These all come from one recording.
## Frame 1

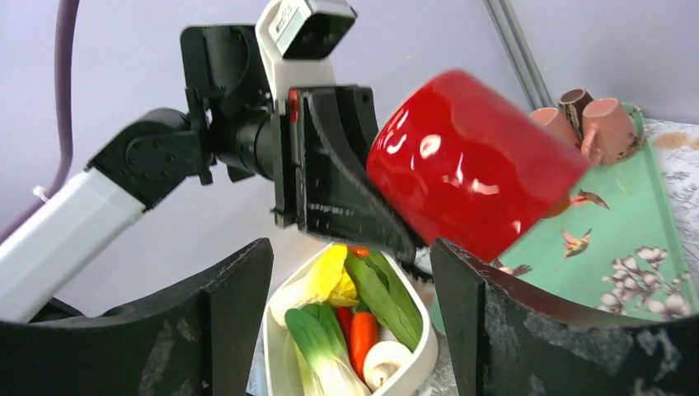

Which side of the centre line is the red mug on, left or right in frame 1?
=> Right.
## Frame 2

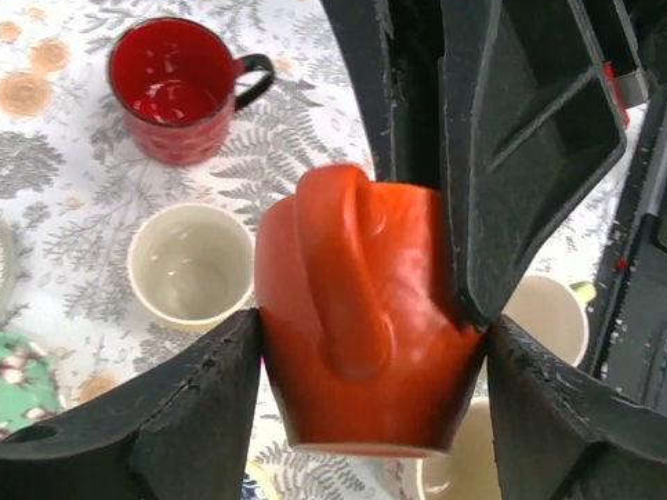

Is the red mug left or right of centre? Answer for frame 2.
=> Left.
